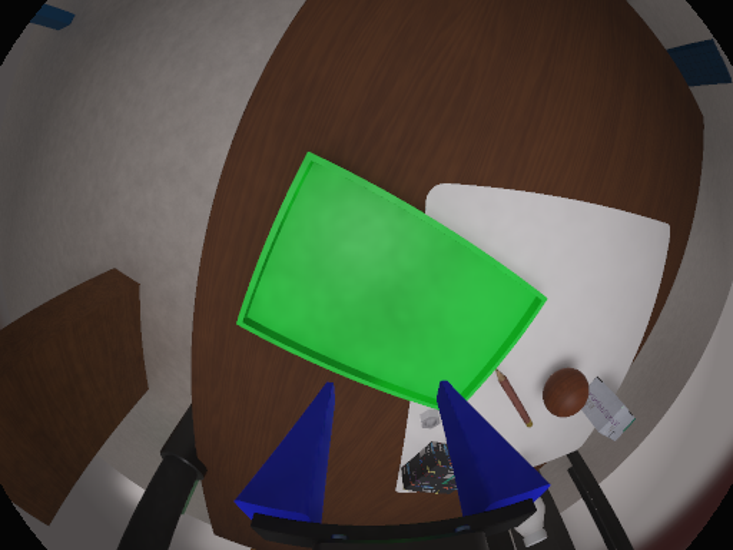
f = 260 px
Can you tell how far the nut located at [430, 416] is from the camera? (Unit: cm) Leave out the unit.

23.1

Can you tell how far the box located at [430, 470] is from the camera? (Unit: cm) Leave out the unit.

22.8

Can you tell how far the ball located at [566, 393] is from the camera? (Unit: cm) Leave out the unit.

18.9

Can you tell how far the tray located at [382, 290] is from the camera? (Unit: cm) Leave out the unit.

19.4

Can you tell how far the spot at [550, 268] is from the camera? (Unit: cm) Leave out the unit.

19.2

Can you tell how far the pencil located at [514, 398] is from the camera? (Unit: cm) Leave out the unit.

22.9

